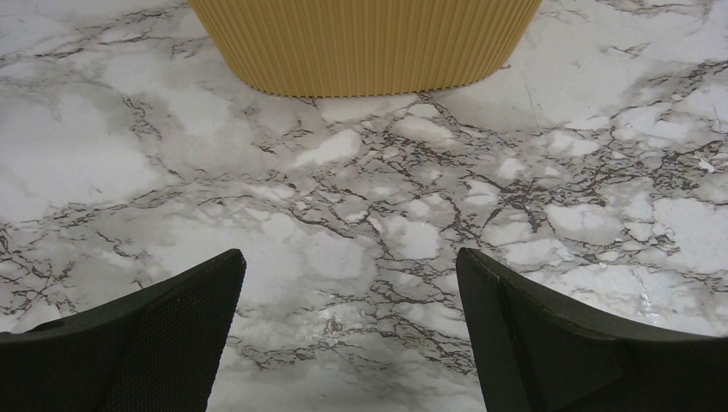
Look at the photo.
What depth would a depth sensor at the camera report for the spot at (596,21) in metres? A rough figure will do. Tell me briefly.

It's about 0.25 metres away.

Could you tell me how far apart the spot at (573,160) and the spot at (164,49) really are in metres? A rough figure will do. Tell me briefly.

Around 0.27 metres.

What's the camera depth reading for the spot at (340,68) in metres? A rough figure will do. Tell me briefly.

Roughly 0.21 metres from the viewpoint.

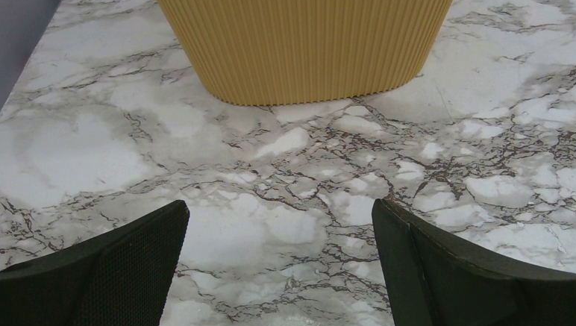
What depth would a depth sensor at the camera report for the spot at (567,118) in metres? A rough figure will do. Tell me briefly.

It's about 0.23 metres away.

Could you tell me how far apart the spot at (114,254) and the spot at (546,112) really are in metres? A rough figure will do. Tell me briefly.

Around 0.28 metres.

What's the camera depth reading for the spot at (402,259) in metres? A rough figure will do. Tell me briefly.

Roughly 0.11 metres from the viewpoint.

